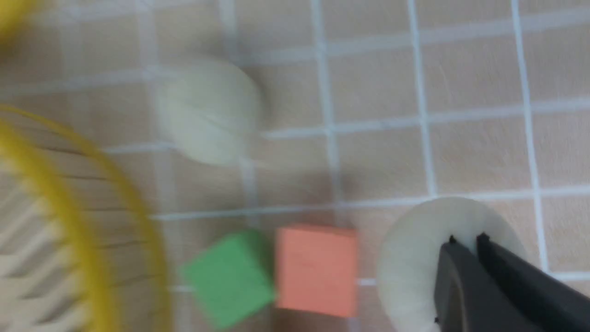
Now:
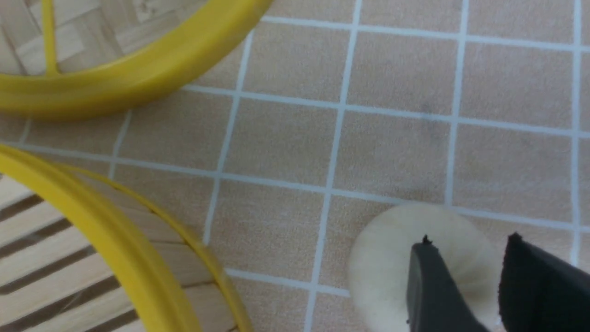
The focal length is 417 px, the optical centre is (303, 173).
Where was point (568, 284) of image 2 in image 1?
on the gripper
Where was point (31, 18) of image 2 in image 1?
out of view
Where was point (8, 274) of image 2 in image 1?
out of view
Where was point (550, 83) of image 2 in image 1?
out of view
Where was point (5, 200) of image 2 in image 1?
out of view
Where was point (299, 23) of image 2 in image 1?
out of view
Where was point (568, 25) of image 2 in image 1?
out of view
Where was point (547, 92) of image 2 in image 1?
out of view
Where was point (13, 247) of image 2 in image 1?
out of view
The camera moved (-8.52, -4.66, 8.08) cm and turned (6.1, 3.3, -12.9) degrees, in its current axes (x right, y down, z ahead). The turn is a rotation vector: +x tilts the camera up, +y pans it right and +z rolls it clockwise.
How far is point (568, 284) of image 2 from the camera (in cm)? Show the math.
Same point in image 1: it moves with the camera, so can't triangulate
Depth ~ 8.8 cm
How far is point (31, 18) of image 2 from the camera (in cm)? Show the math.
Same point in image 1: out of view, so can't triangulate
Depth ~ 18.1 cm
